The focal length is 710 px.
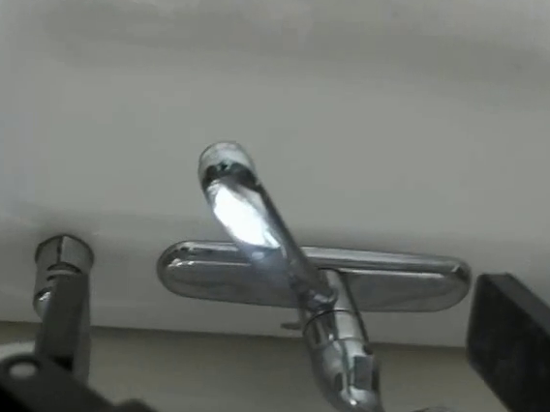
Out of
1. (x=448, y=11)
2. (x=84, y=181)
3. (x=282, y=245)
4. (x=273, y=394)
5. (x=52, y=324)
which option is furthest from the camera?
(x=448, y=11)

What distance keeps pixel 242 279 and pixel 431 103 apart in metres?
0.258

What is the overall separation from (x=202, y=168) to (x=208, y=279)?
0.246 m

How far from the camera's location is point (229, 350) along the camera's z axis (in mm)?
625

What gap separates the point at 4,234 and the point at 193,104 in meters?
0.202

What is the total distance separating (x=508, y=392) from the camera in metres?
0.154

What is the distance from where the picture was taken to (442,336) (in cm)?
66.9

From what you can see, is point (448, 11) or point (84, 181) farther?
point (448, 11)

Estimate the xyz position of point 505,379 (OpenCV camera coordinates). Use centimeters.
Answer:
(4.6, 3.6, 15.5)

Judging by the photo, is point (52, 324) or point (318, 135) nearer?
point (52, 324)

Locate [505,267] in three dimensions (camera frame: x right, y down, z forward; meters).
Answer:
(0.188, 0.052, 0.634)

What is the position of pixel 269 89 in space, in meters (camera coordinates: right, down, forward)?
(-0.006, -0.106, 0.656)

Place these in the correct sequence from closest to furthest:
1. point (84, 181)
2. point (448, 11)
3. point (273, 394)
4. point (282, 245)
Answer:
1. point (282, 245)
2. point (84, 181)
3. point (273, 394)
4. point (448, 11)

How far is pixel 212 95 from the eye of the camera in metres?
0.633

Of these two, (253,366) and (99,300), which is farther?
(253,366)

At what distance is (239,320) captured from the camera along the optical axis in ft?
2.015

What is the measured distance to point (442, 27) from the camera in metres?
0.707

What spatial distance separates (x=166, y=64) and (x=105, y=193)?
0.169 metres

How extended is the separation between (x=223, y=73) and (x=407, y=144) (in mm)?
174

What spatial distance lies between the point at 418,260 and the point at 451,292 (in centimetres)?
4.5

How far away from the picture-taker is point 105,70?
2.012 feet

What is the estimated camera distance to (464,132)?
26.92 inches

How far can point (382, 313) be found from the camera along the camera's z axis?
2.083 ft
